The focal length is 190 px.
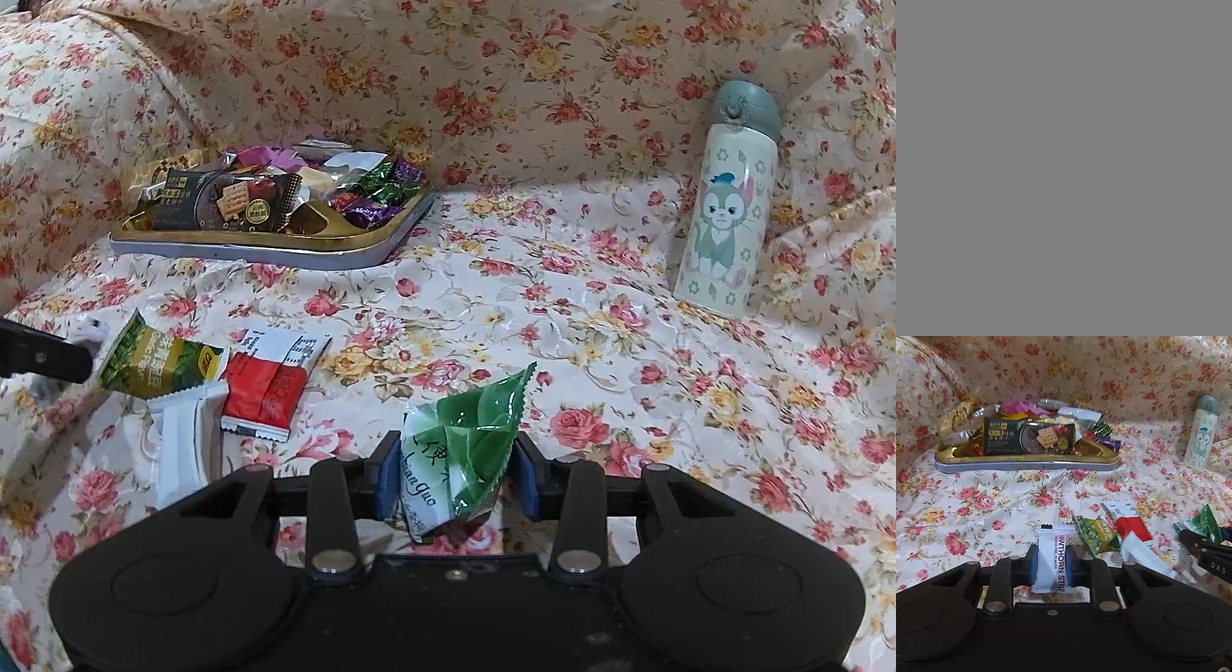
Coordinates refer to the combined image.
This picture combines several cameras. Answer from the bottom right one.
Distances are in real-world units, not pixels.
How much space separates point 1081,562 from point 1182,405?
0.489 m

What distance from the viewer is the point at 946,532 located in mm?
185

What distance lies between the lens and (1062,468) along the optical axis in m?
0.274

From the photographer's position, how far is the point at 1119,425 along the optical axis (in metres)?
0.430

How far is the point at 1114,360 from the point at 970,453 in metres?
0.311

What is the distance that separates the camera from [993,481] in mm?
250

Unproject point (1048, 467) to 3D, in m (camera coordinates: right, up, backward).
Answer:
(-0.022, 0.051, -0.269)

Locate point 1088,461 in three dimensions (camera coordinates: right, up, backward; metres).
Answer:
(0.036, 0.063, -0.277)

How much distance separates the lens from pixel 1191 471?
1.134ft

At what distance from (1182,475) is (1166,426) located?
0.514 feet

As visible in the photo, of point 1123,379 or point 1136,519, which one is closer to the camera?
point 1136,519

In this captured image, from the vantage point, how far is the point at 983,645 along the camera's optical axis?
4.0 cm

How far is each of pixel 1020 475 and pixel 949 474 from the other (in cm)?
11.1

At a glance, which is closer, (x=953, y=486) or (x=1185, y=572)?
(x=1185, y=572)

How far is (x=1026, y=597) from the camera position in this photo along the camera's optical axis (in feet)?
0.536

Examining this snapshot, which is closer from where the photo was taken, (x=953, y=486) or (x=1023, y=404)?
(x=953, y=486)

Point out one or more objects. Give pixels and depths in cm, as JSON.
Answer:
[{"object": "gold tray", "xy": [1025, 458], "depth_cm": 25.8}, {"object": "white hawthorn strip packet", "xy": [1051, 557], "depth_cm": 13.6}, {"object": "dark cracker pack", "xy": [1029, 439], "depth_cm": 25.9}]

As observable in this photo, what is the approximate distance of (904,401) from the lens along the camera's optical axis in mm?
185
